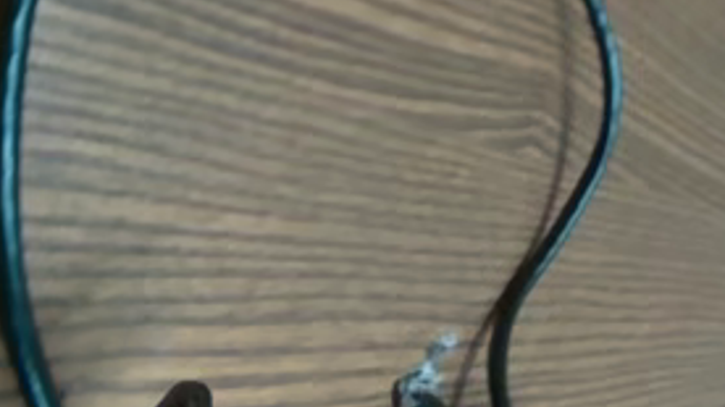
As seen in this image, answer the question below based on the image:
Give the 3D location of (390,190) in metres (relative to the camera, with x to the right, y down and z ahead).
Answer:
(0.006, -0.003, 0.182)

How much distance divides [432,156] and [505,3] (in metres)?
0.05

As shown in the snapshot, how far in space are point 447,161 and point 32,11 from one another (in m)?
0.11

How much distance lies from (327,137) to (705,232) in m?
0.22

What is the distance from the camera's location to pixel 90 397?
13.2 cm

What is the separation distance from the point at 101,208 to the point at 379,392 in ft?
0.28

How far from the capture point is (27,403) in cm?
12.0

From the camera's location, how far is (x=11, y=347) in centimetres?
11.7

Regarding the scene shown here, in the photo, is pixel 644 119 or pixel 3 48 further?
pixel 644 119

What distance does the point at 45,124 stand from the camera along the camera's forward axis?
119 millimetres

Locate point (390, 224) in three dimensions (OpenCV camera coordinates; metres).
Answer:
(0.006, 0.004, 0.184)

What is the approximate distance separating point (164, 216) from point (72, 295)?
1.9 cm

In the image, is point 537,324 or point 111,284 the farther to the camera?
point 537,324

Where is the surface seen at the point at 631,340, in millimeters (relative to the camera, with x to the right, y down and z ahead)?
(88, 44, 292)

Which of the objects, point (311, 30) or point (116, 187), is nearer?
point (116, 187)

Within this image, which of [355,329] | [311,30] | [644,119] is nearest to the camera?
[311,30]

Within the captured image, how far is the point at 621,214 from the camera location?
0.899 feet

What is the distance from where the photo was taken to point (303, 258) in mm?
164

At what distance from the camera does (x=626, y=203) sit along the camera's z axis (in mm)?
276

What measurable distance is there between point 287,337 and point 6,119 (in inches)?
2.82

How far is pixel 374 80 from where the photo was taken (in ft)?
0.57

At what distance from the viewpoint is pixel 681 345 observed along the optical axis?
1.076 ft

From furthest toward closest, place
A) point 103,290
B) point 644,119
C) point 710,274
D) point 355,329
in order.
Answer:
point 710,274 → point 644,119 → point 355,329 → point 103,290
